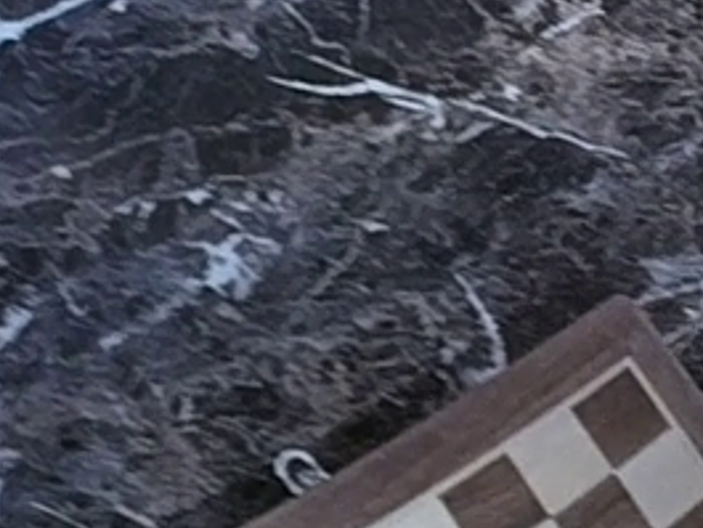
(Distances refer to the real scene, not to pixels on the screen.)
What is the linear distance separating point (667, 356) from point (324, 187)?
0.160 m

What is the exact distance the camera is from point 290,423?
1.141 feet

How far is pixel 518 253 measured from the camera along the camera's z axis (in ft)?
1.277

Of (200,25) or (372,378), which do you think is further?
(200,25)

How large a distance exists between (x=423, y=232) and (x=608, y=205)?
3.51 inches

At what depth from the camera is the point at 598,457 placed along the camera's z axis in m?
0.330

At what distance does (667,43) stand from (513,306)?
17.8 centimetres

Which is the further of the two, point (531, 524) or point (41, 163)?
point (41, 163)

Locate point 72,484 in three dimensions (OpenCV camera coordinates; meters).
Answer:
(-0.103, 0.085, 0.327)

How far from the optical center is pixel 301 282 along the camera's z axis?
0.372 metres

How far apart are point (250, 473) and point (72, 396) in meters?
0.075

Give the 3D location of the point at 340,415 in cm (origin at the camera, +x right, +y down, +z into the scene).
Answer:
(-0.4, 5.9, 35.2)

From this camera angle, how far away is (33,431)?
0.333 meters

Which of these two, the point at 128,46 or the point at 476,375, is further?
the point at 128,46

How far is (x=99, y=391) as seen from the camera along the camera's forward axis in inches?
13.48

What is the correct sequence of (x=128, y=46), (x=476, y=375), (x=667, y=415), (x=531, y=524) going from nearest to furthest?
(x=531, y=524) < (x=667, y=415) < (x=476, y=375) < (x=128, y=46)

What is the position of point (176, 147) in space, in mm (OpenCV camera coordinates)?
(-76, -50, 390)

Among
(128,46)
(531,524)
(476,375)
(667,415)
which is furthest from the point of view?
(128,46)

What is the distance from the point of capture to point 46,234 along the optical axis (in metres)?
0.366

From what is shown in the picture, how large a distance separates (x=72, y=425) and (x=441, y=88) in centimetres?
22.3

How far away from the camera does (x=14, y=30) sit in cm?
40.4

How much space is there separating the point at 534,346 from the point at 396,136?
112 millimetres

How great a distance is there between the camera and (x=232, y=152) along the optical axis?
39.2 cm
